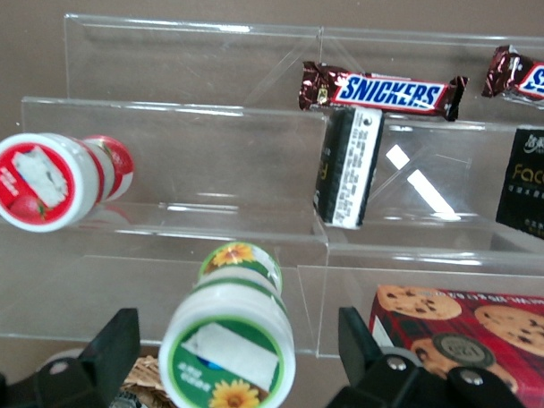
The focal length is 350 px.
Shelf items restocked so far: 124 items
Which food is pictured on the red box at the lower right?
Chocolate chip cookies
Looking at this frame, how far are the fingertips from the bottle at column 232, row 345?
Estimated at 2.3cm.
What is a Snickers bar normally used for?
Eating as a snack
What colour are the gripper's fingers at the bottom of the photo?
Black
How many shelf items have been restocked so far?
So far, 124 items have been restocked.
